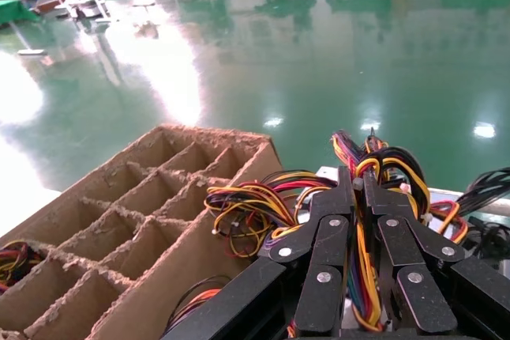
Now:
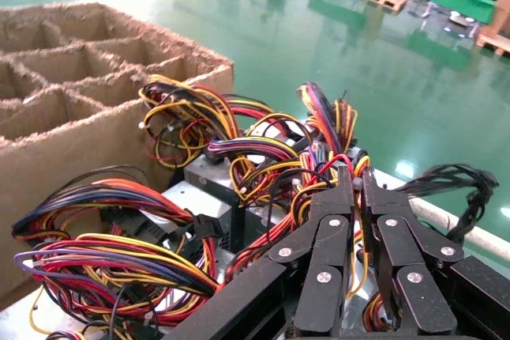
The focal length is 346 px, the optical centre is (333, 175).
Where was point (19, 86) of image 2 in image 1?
[128, 223]
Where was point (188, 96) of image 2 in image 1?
[239, 197]
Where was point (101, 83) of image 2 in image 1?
[178, 199]
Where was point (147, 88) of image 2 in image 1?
[208, 201]
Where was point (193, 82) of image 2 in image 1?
[243, 173]
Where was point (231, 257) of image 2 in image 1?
hidden
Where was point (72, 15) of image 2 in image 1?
[143, 146]
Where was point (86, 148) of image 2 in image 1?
[182, 265]
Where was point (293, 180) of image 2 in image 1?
hidden
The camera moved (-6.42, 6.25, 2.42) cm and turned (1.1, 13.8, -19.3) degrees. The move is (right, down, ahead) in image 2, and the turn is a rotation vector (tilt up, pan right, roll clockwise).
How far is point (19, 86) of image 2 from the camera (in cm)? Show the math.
Same point in image 1: (128, 223)
Lens distortion: small
With the camera's turn undone = (128, 223) rotated by (-1.1, -13.8, 19.3) degrees = (-12, 139)
Shift in y = 139 − 86 = 53 px
Pixels from centre = 139 − 175 = -36 px
Depth = (focal length × move down − pixels from centre × move ahead) ÷ shift = (346 × 6.25 − (-36) × 2.42) ÷ 53 = (2162.5 − (-87.12)) ÷ 53 = 2249.62 ÷ 53 = 42.4 cm
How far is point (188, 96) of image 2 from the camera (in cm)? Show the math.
Same point in image 1: (239, 197)
Lens distortion: small
With the camera's turn undone = (239, 197) rotated by (-1.1, -13.8, 19.3) degrees = (139, 156)
Shift in y = 156 − 96 = 60 px
Pixels from centre = 156 − 175 = -19 px
Depth = (focal length × move down − pixels from centre × move ahead) ÷ shift = (346 × 6.25 − (-19) × 2.42) ÷ 60 = (2162.5 − (-45.98)) ÷ 60 = 2208.48 ÷ 60 = 36.8 cm
